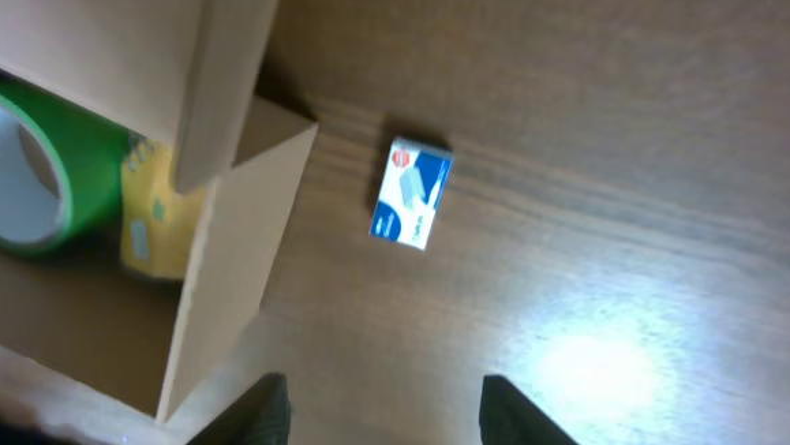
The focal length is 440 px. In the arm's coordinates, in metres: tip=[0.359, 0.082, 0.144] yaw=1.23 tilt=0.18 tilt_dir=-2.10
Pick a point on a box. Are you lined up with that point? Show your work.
Box: at (419, 163)
Spot straight below the gripper: (437, 193)
Gap right in the image ≈ -0.009 m
Gap up in the image ≈ 0.015 m
Image right, in the arm's axes = (cos(yaw), sin(yaw)) = (cos(1.23), sin(1.23)) = (0.334, 0.942)
Image up, in the arm's axes = (-sin(yaw), cos(yaw)) = (-0.942, 0.334)
Move = gap right · image right + gap up · image up = -0.009 · (0.334, 0.942) + 0.015 · (-0.942, 0.334) = (-0.017, -0.003) m
Target = tip + move = (0.359, 0.082) + (-0.017, -0.003) = (0.342, 0.079) m
Length of the move = √((-0.017)² + (-0.003)²) = 0.017 m
Lined up (within 0.02 m)? 0.017 < 0.02, so yes
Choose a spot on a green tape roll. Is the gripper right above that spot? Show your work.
Green tape roll: at (27, 209)
Spot straight below the gripper: (437, 193)
Gap right in the image ≈ -0.244 m
Gap up in the image ≈ -0.023 m
Image right, in the arm's axes = (cos(yaw), sin(yaw)) = (cos(1.23), sin(1.23)) = (0.334, 0.942)
Image up, in the arm's axes = (-sin(yaw), cos(yaw)) = (-0.942, 0.334)
Move = gap right · image right + gap up · image up = -0.244 · (0.334, 0.942) + (-0.023) · (-0.942, 0.334) = (-0.060, -0.238) m
Target = tip + move = (0.359, 0.082) + (-0.060, -0.238) = (0.299, -0.156) m
Length of the move = √((-0.060)² + (-0.238)²) = 0.245 m
Lined up (within 0.02 m)? 0.245 ≥ 0.02, so no
